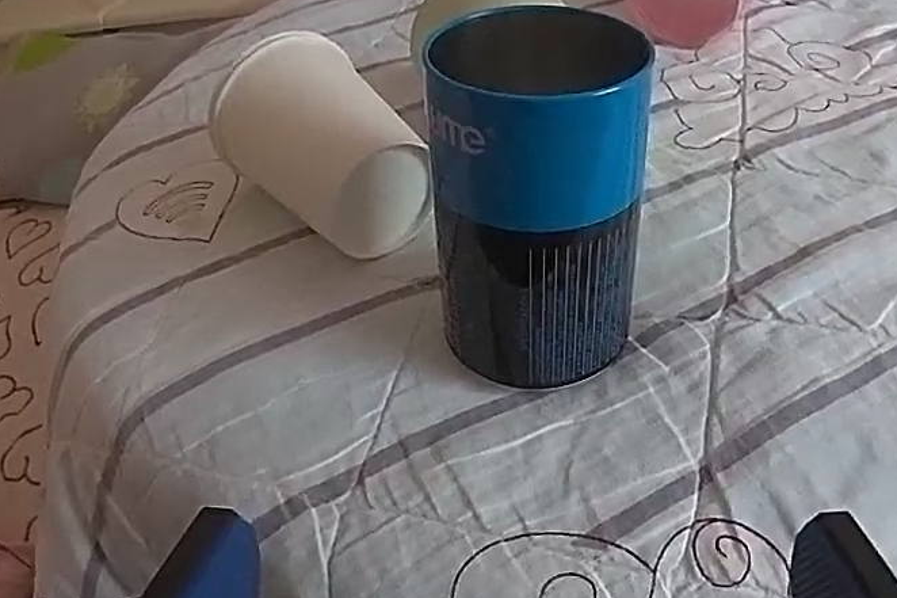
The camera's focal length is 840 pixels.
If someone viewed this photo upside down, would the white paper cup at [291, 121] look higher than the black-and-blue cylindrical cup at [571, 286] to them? no
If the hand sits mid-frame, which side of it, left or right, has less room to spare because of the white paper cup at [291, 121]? left
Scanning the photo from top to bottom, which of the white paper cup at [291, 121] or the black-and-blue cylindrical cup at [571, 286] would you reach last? the black-and-blue cylindrical cup
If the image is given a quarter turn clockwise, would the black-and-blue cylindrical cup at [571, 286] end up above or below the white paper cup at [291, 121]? below
